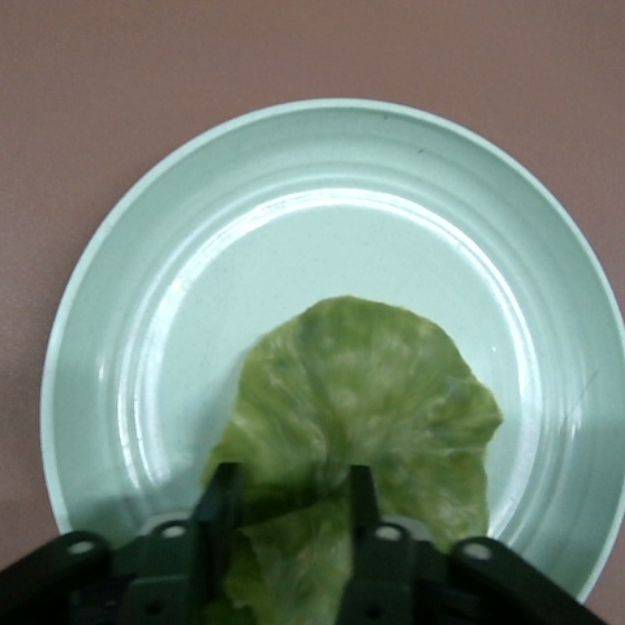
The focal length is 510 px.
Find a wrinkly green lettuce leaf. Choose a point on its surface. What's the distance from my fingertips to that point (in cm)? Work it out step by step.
Where the fingertips would meet: pixel (294, 509), depth ≈ 16.4 cm
Wrinkly green lettuce leaf: pixel (357, 383), depth ≈ 16.0 cm
Ahead = object depth − fingertip depth = 16.0 − 16.4 = -0.4 cm
Right of the fingertips ≈ 2.0 cm
Down from the fingertips ≈ -4.2 cm
Straight-line distance = √(ahead² + right² + down²) = √((-0.4)² + 2.0² + (-4.2)²) = 4.7 cm
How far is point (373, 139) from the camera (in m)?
0.17
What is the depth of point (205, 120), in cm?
18.3
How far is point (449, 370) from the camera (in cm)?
16.8
